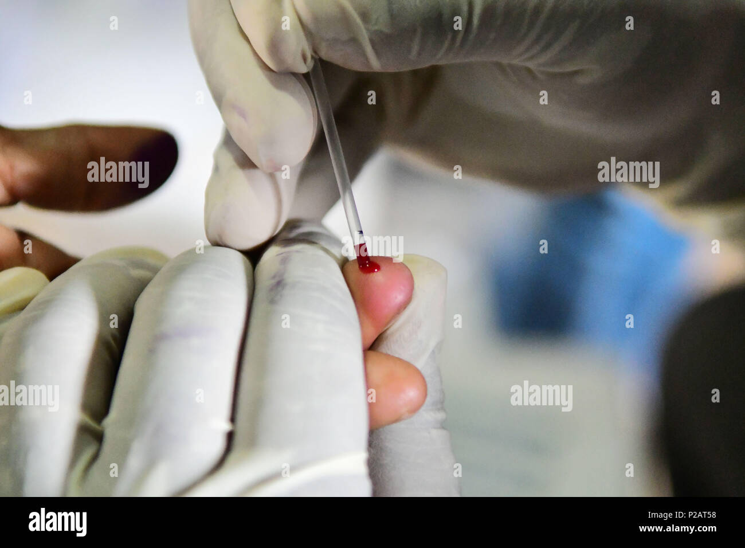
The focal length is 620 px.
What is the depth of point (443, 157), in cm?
14.4
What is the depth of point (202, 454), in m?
0.086
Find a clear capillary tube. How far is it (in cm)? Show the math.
Pixel: (338, 160)
Edge pixels: (314, 59), (365, 262)
Span in the image = sqrt((365 - 314)^2 + (262 - 59)^2) = 209 px
Real span ≈ 4.0 cm
Depth = focal length * real span / span in the image = 620 * 4.0 / 209 = 11.9 cm
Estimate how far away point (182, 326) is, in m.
0.093
